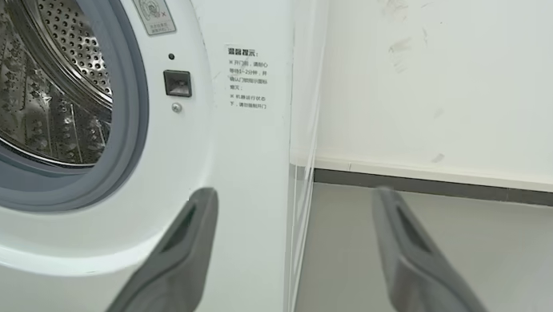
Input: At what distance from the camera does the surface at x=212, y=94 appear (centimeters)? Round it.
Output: Roughly 32 cm.
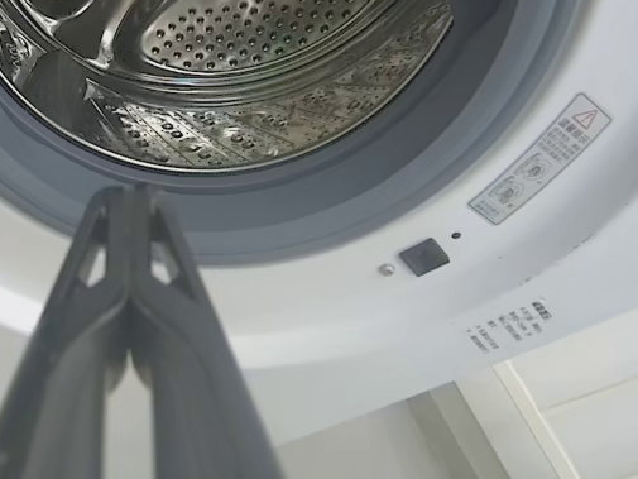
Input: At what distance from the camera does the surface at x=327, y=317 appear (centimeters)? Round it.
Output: Roughly 44 cm.
